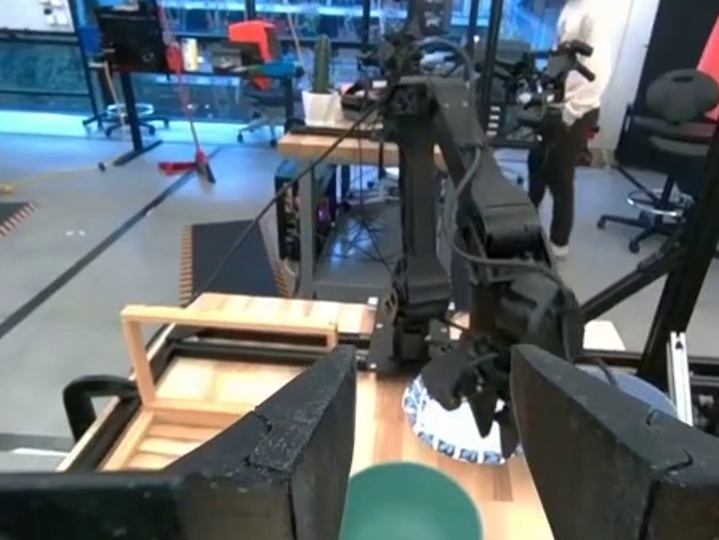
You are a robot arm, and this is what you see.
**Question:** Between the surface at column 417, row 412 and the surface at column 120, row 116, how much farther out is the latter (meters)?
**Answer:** 4.25 metres

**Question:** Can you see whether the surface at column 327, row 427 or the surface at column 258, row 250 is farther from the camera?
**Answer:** The surface at column 258, row 250

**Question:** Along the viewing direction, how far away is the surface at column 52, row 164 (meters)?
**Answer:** 4.34 metres

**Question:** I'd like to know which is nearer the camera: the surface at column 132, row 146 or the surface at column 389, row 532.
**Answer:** The surface at column 389, row 532

